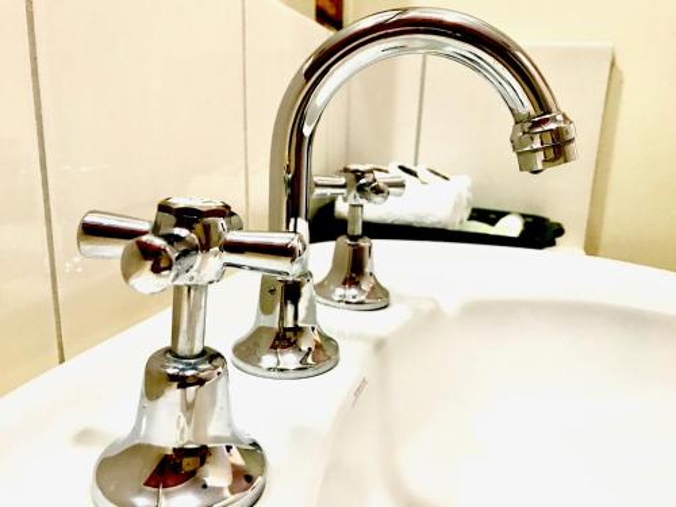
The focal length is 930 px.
Size-wise, of the chrome faucet at (296, 133) and the faucet valve body at (354, 244), the bigger one is the chrome faucet.
Measured across, the chrome faucet at (296, 133) comes to 13.3 cm.
In camera coordinates, the chrome faucet at (296, 133) has a depth of 47.6 cm.
